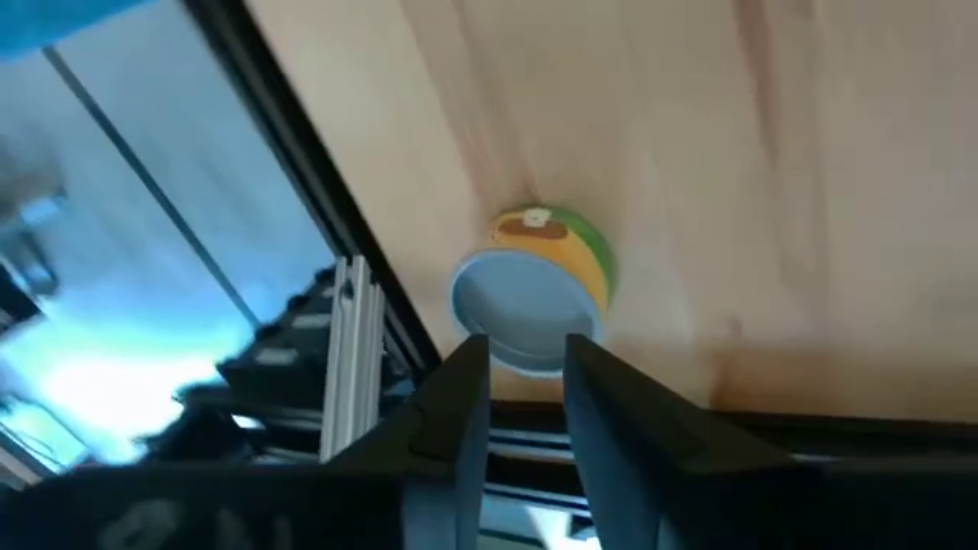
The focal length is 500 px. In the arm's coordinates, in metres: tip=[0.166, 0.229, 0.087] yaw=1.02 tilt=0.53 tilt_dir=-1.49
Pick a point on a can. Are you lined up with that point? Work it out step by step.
Can: at (531, 292)
Spot straight below the gripper: (633, 168)
Error right in the image ≈ -0.028 m
Error up in the image ≈ -0.049 m
Image right, in the arm's axes = (cos(yaw), sin(yaw)) = (cos(1.02), sin(1.02)) = (0.523, 0.852)
Image up, in the arm's axes = (-sin(yaw), cos(yaw)) = (-0.852, 0.523)
Move = error right · image right + error up · image up = -0.028 · (0.523, 0.852) + (-0.049) · (-0.852, 0.523) = (0.027, -0.049) m
Target = tip + move = (0.166, 0.229) + (0.027, -0.049) = (0.193, 0.180) m
Distance to move = √(0.027² + (-0.049)²) = 0.056 m
Lined up (within 0.02 m)? 0.056 ≥ 0.02, so no
